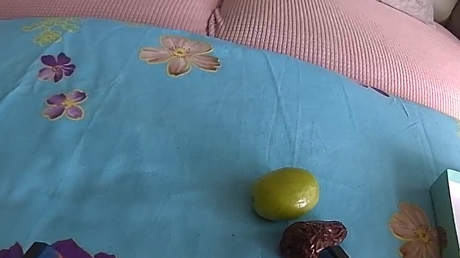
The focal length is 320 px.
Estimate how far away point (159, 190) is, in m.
0.228
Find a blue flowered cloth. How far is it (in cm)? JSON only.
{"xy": [120, 144], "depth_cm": 25.1}
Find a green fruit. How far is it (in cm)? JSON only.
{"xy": [285, 193], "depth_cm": 20.7}
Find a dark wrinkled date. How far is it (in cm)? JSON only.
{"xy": [305, 239], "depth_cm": 18.5}
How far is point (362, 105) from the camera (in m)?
0.319
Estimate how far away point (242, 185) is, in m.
0.238
